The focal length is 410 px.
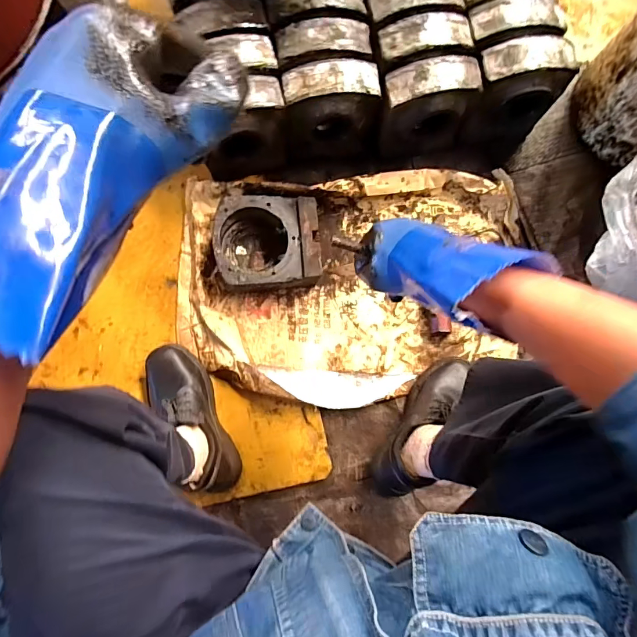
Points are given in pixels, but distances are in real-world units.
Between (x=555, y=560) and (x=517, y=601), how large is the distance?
33mm

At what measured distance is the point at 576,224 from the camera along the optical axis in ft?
2.64

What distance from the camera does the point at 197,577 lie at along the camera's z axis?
0.36 m

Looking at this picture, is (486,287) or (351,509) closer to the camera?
(486,287)

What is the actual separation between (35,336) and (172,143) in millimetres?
118

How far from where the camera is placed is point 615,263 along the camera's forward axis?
65.6cm

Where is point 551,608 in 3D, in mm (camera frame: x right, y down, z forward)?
(121, 151, 214)

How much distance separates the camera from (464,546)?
0.757ft

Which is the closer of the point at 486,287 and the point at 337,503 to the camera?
the point at 486,287

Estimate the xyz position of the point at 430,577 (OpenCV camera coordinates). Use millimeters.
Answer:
(62, 144, 228)

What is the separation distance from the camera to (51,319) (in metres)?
0.16

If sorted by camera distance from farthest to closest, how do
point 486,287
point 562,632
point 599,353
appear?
point 486,287 > point 599,353 > point 562,632

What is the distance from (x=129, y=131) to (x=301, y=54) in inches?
22.52

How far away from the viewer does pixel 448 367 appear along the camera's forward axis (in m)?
0.73

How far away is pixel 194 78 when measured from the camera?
9.03 inches

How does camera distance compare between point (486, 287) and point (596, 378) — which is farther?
point (486, 287)

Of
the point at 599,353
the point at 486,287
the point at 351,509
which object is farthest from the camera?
the point at 351,509

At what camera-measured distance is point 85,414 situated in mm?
329

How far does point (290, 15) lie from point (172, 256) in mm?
453

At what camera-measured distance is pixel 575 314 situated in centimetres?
29.0

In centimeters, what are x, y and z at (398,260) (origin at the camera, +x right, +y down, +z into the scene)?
(7.4, -5.4, 38.7)

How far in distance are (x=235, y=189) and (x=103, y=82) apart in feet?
1.88

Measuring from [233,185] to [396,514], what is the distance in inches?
25.84
